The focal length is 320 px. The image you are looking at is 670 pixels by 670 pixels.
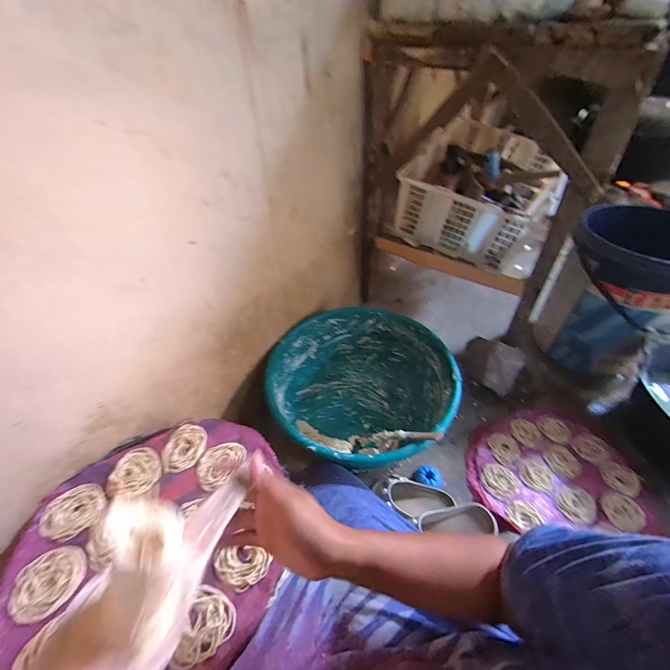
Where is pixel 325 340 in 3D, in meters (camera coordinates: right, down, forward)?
(-0.027, 0.016, 0.921)

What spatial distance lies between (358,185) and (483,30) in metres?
0.39

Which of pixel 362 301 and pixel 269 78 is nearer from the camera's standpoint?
pixel 269 78

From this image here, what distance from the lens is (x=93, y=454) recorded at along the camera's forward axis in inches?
19.87

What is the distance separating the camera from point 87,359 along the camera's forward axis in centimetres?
44.6

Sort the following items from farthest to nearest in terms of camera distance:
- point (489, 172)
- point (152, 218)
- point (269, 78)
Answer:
point (489, 172) → point (269, 78) → point (152, 218)

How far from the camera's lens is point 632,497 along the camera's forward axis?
2.220ft

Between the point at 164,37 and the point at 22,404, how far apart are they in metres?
0.48

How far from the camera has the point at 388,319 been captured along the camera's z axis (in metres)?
0.88

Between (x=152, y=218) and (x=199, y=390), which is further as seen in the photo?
(x=199, y=390)

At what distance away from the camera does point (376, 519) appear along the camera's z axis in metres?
0.54

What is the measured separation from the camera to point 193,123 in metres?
0.46

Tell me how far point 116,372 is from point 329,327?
52.9 cm

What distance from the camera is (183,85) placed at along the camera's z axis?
1.413 feet

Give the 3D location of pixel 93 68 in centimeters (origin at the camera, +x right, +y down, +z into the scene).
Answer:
(-25.7, -28.5, 34.5)

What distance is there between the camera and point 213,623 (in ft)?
1.20

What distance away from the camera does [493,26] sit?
560 mm

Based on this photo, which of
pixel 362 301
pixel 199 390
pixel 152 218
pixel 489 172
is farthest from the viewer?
pixel 362 301

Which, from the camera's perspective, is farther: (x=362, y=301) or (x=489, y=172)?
(x=362, y=301)

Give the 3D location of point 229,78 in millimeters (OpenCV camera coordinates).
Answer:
(-157, -382, 483)

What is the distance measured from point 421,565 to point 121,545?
288 mm

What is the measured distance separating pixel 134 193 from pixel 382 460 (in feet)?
1.86

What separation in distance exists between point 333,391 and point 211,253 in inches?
19.86
